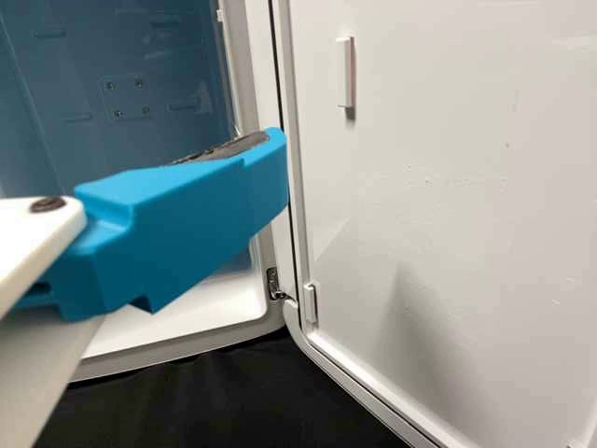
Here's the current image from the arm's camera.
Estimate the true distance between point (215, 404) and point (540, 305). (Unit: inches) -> ~10.1 in
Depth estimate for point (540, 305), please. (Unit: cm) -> ~17.5 cm
